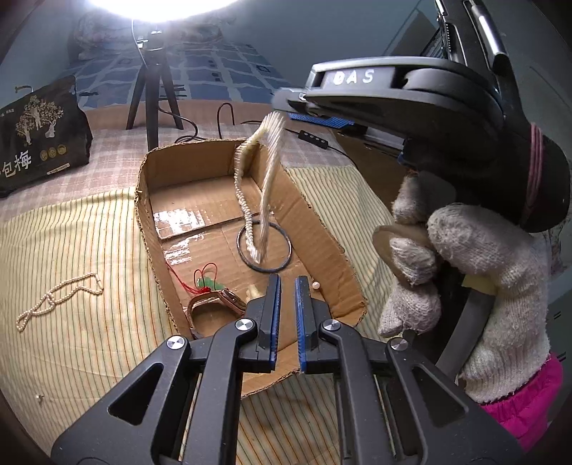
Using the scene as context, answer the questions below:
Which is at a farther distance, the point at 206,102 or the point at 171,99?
the point at 206,102

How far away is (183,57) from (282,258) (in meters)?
0.883

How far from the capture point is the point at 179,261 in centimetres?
21.6

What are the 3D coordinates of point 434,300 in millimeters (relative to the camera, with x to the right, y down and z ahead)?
(65, 33, 77)

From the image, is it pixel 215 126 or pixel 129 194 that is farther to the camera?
pixel 215 126

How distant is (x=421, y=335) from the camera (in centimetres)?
8.4

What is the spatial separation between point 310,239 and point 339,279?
59 millimetres

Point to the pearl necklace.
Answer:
(250, 200)

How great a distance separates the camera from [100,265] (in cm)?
17.5

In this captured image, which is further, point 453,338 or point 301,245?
point 301,245

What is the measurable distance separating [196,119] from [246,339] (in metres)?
0.424

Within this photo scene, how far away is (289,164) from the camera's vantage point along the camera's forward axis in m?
0.390

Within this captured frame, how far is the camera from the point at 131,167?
0.850ft

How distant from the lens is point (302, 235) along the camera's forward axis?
0.271 metres

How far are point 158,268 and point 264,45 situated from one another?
1.660m

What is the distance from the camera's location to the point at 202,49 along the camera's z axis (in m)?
0.717

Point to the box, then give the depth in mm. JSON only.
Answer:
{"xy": [321, 229], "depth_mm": 248}

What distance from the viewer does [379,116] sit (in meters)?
0.073

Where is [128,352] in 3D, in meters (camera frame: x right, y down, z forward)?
(-0.151, 0.121, 0.144)
